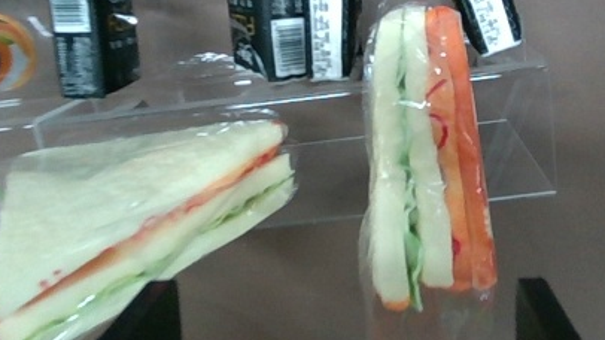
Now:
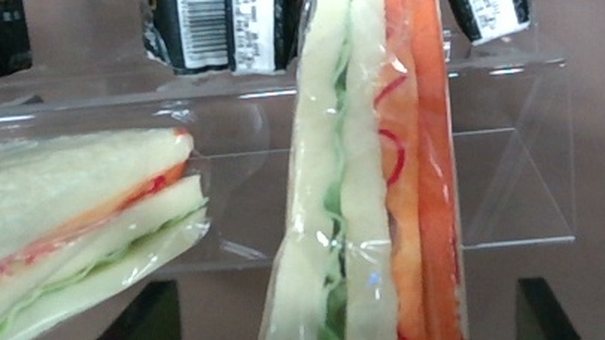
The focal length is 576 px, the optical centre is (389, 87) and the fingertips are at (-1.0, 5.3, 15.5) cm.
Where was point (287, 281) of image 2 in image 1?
[383, 207]
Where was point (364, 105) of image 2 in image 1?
[419, 98]
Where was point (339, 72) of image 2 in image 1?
[399, 78]
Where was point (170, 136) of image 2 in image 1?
[270, 125]
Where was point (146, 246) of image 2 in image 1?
[255, 204]
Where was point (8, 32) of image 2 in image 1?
[130, 52]
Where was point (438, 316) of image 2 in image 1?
[475, 225]
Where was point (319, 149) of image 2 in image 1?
[393, 127]
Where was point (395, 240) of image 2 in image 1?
[446, 181]
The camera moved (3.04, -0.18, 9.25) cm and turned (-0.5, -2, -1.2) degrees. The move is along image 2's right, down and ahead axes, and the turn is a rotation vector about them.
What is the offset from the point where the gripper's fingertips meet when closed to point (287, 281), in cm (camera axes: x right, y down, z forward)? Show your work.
In image 1: (383, 207)
Lens distortion: small
Corrected for the turn = (383, 207) rotated by (0.5, 2, 1.2) degrees = (401, 202)
Shift in x = 401 - 287 = 114 px
Pixels from centre = 401 - 389 = 12 px
Depth = (focal length · move right - pixels from centre · move ahead) / shift = (576 · 3.04 - 12 · 9.25) / 114 = (1751.04 - 111) / 114 = 1640.04 / 114 = 14.4 cm
Right of the camera = (x - centre x) · depth / focal length = (287 - 389) · 14.4 / 576 = -2.5 cm
Down from the camera = (y - centre y) · depth / focal length = (281 - 87) · 14.4 / 576 = 4.8 cm
From the fingertips = (right, down, depth) - fingertips = (-2.5, 4.8, 14.4) - (-1.0, 5.3, 15.5) = (-1.5, -0.5, -1.1) cm
Between the fingers? yes
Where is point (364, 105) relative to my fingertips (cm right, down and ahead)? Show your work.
In image 1: (419, 98)
Lens distortion: small
Corrected for the turn = (419, 98) rotated by (0.5, 2, 1.2) degrees = (439, 94)
Shift in x = 439 - 364 = 75 px
Pixels from centre = 439 - 389 = 50 px
Depth = (focal length · move right - pixels from centre · move ahead) / shift = (576 · 3.04 - 50 · 9.25) / 75 = (1751.04 - 462.5) / 75 = 1288.54 / 75 = 17.2 cm
Right of the camera = (x - centre x) · depth / focal length = (364 - 389) · 17.2 / 576 = -0.7 cm
Down from the camera = (y - centre y) · depth / focal length = (105 - 87) · 17.2 / 576 = 0.5 cm
From the fingertips = (right, down, depth) - fingertips = (-0.7, 0.5, 17.2) - (-1.0, 5.3, 15.5) = (0.3, -4.8, 1.7) cm
Between the fingers? no
